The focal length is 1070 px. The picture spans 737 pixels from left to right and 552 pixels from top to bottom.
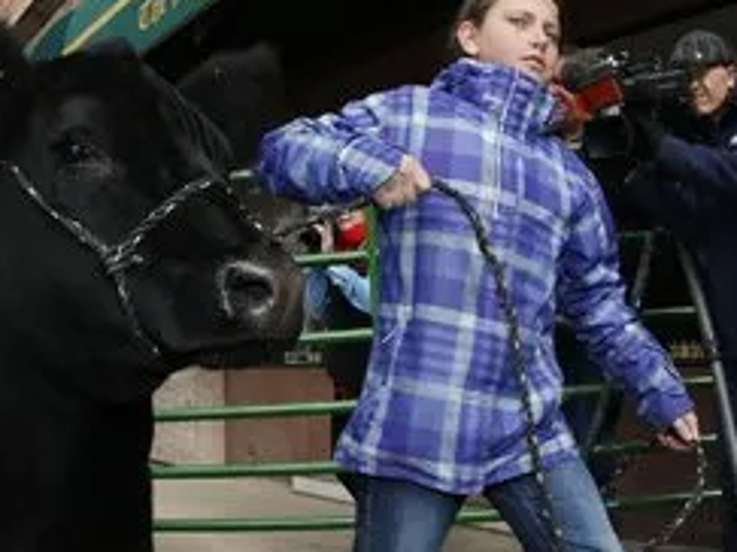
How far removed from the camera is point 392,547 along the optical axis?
224cm

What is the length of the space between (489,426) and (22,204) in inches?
43.4

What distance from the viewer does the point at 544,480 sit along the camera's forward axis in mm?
2289

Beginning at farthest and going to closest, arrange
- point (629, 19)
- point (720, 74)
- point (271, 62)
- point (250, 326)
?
point (629, 19) > point (720, 74) > point (271, 62) > point (250, 326)

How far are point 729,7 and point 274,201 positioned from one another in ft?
16.4

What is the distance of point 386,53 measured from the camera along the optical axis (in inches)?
384

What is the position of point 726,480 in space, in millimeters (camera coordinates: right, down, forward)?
(1103, 654, 3579)

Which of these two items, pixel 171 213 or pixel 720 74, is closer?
pixel 171 213

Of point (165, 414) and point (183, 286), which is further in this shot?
point (165, 414)

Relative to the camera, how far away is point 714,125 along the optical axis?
12.9 feet

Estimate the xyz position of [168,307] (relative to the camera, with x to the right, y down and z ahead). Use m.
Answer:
(-0.38, 0.06, 2.01)

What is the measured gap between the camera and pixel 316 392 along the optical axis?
8.73 m

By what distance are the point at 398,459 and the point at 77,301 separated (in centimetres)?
74

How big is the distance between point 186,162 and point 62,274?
13.7 inches

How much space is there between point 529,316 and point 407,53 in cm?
739

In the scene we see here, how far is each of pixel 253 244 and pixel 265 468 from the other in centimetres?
227

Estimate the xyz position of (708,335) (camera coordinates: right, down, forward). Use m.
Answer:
(1.10, 0.21, 3.80)

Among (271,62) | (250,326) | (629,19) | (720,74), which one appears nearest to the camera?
(250,326)

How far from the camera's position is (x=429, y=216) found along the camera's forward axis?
2.36 m

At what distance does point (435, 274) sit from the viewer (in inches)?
91.5

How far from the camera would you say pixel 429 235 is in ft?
7.70

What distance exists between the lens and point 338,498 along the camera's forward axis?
718 centimetres

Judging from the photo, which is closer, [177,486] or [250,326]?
[250,326]
